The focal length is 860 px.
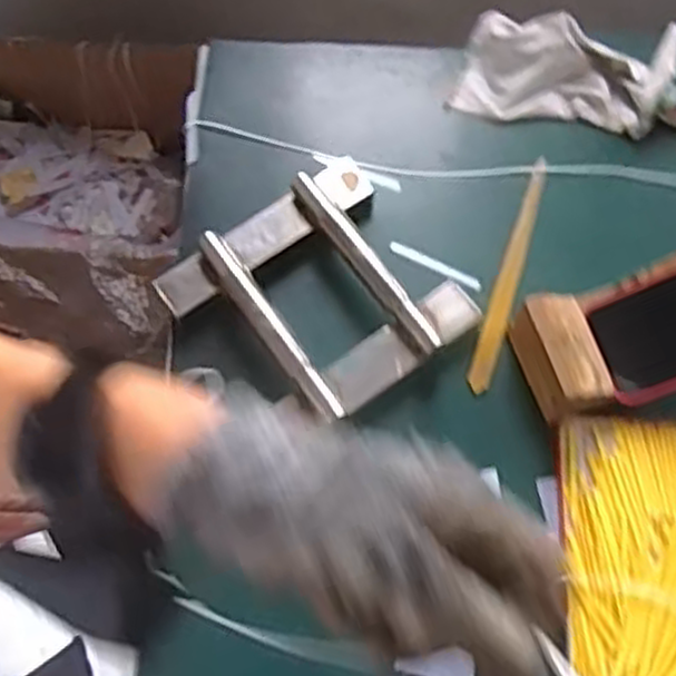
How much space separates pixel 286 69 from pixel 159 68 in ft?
1.47

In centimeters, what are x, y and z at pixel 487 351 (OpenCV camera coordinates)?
(11.6, 1.0, 67.3)

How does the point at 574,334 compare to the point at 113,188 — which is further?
the point at 113,188

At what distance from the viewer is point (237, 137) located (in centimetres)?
72.8

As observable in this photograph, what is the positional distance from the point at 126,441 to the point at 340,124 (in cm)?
51.0

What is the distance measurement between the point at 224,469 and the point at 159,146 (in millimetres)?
1087

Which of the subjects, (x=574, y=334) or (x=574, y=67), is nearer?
(x=574, y=334)

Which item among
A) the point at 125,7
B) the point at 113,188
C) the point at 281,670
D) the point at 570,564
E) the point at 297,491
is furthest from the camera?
the point at 125,7

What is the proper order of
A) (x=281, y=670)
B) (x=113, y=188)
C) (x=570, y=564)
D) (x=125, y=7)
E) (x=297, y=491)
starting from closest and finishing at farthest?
(x=297, y=491)
(x=570, y=564)
(x=281, y=670)
(x=113, y=188)
(x=125, y=7)

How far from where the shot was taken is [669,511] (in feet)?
2.09

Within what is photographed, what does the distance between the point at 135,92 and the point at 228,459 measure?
1010 millimetres

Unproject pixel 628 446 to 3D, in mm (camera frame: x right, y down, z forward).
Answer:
(217, 80, 651)

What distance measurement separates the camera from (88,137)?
1.24 metres

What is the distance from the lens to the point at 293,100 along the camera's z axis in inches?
29.01

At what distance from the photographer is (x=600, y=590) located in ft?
2.04

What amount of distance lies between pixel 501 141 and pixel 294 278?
0.727 feet

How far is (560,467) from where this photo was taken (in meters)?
0.65

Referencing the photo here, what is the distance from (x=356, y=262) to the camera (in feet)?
2.18

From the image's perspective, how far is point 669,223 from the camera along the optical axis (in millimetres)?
733

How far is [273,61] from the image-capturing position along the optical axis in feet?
2.46

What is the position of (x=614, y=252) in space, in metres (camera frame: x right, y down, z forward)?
(0.238, -0.075, 0.744)

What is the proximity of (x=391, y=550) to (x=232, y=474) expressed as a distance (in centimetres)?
5.2

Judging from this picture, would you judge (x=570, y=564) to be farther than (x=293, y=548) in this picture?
Yes
